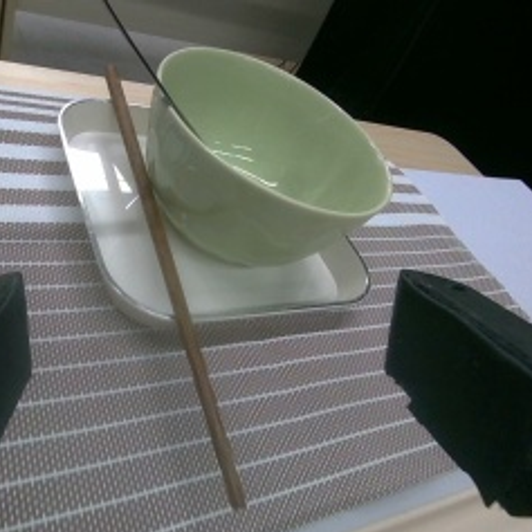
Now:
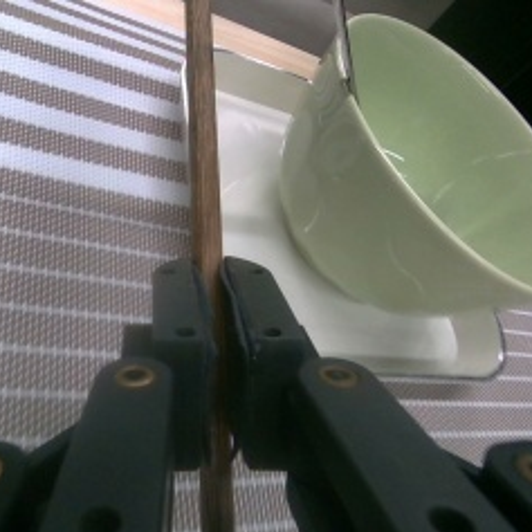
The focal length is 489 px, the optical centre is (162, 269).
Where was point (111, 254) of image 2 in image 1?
[24, 269]
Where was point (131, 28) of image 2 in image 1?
[16, 99]
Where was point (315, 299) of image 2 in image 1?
[205, 270]
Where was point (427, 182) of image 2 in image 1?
[279, 162]
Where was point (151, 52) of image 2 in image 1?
[34, 114]
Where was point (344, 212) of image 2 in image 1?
[194, 190]
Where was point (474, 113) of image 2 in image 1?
[294, 100]
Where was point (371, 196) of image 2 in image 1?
[204, 171]
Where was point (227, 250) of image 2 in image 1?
[123, 247]
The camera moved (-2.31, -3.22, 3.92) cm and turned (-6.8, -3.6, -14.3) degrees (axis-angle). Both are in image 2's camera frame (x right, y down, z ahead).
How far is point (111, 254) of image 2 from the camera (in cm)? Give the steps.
In image 1: (24, 269)
Lens distortion: small
With the camera's turn undone = (24, 269) rotated by (6.8, 3.6, 14.3) degrees = (66, 181)
Parallax in y = 181 - 254 = -73 px
Pixels from centre = 181 - 269 = -88 px
Depth = (focal length * move down - pixels from centre * move ahead) / parallax = (489 * (-3.22) - (-88) * 3.92) / (-73) = (-1574.58 - (-344.96)) / (-73) = -1229.62 / (-73) = 16.8 cm
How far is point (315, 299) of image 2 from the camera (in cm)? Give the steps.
In image 1: (205, 270)
Lens distortion: small
With the camera's turn undone = (205, 270) rotated by (6.8, 3.6, 14.3) degrees = (242, 227)
Parallax in x = 242 - 315 = -73 px
Pixels from centre = 242 - 162 = 80 px
Depth = (focal length * move right - pixels from centre * move ahead) / parallax = (489 * (-2.31) - 80 * 3.92) / (-73) = (-1129.59 - 313.6) / (-73) = -1443.19 / (-73) = 19.8 cm
